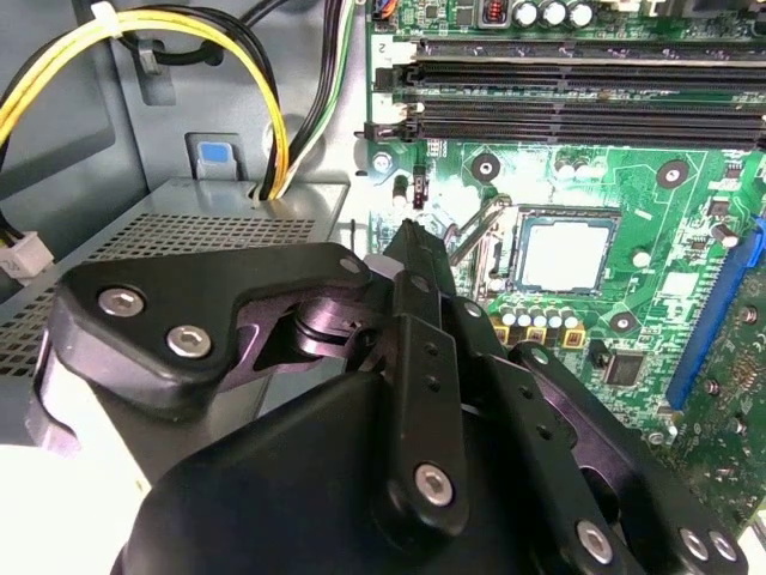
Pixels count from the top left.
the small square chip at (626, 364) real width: 0.7 inches
